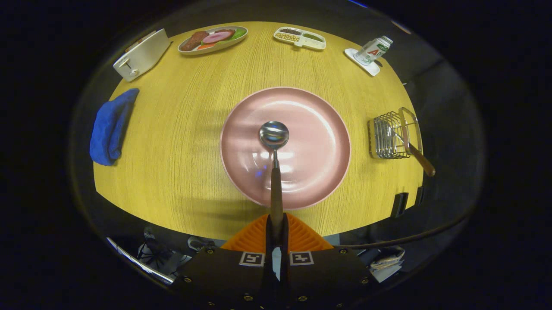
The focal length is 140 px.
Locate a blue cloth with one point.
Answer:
[111,127]

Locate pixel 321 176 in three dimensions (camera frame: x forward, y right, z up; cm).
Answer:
(22.2, 7.0, -3.0)

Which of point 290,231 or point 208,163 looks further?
point 208,163

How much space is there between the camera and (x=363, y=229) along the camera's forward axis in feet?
3.362

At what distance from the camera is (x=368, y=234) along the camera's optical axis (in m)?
0.974

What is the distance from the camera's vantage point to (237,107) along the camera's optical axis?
18.0 cm

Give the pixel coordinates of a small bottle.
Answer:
(373, 51)

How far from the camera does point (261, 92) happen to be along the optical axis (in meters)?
0.191

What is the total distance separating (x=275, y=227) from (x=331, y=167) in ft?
0.502

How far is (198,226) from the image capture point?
0.597ft

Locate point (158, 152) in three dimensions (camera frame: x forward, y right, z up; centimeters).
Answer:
(17.9, -20.7, 1.7)

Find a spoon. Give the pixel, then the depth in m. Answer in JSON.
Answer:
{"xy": [275, 142], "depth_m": 0.197}

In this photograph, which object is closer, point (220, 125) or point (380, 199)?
point (220, 125)

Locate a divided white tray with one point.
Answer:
[299,38]

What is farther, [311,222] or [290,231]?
[311,222]

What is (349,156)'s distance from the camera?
0.691 feet

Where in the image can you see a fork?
(415, 153)

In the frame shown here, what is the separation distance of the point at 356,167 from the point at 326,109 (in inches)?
5.48

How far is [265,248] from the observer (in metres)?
0.078

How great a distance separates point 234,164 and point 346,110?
24.9 centimetres

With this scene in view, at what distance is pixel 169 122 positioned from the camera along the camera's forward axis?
187mm

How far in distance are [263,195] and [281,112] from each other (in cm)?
15.0

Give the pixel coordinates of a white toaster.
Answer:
(142, 54)
